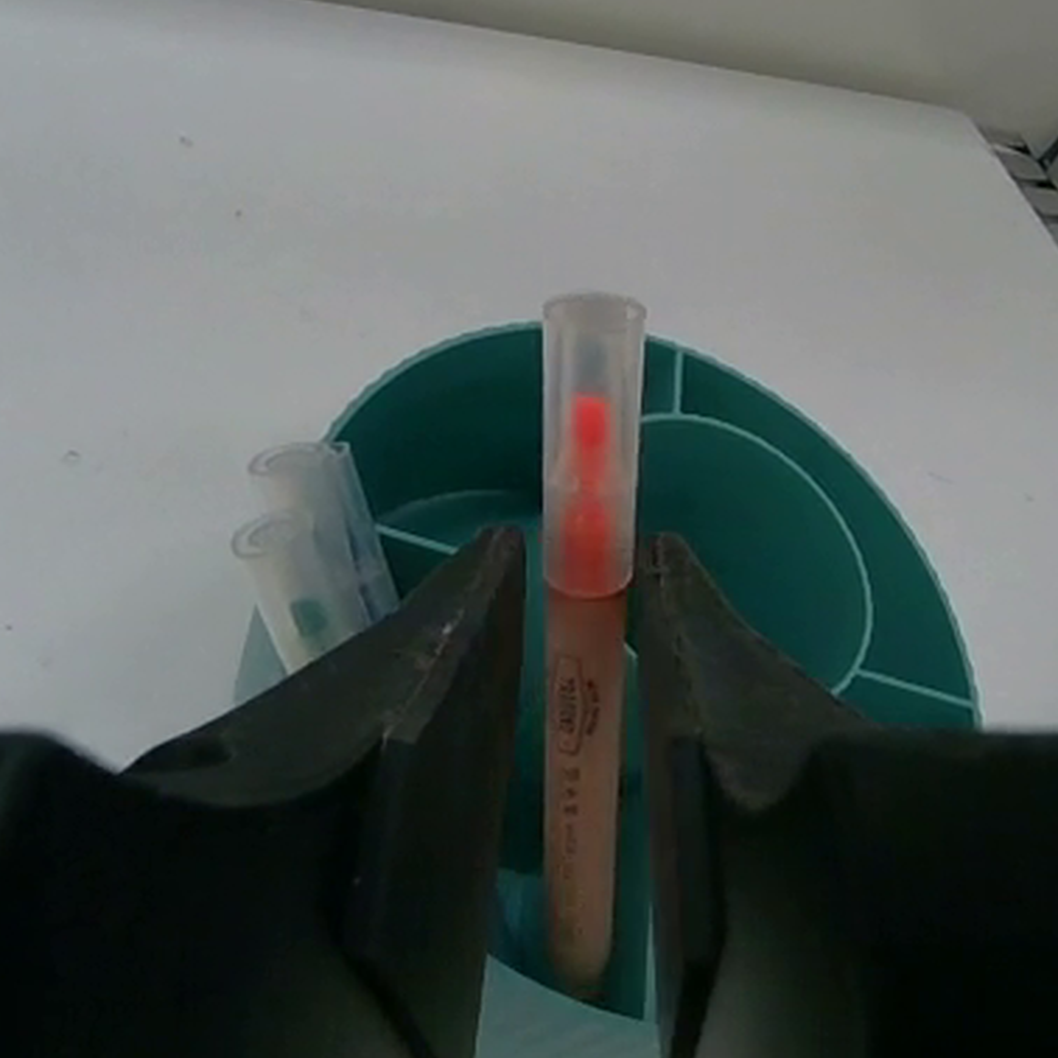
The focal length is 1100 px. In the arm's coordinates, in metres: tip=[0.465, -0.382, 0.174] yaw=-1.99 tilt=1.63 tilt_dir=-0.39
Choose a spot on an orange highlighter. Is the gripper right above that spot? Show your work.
Orange highlighter: pixel (591, 331)
Where the gripper would land: (575, 549)
Gap right in the picture ≈ -0.011 m
Gap up in the picture ≈ 0.009 m
Picture right, in the arm's axes = (cos(yaw), sin(yaw)) = (cos(-1.99), sin(-1.99)) = (-0.407, -0.913)
Picture up, in the arm's axes = (-sin(yaw), cos(yaw)) = (0.913, -0.407)
Move = gap right × picture right + gap up × picture up = -0.011 × (-0.407, -0.913) + 0.009 × (0.913, -0.407) = (0.013, 0.006) m
Target = tip + move = (0.465, -0.382) + (0.013, 0.006) = (0.478, -0.376) m
Length of the move = √(0.013² + 0.006²) = 0.014 m
Lined up (within 0.02 m)? 0.014 < 0.02, so yes
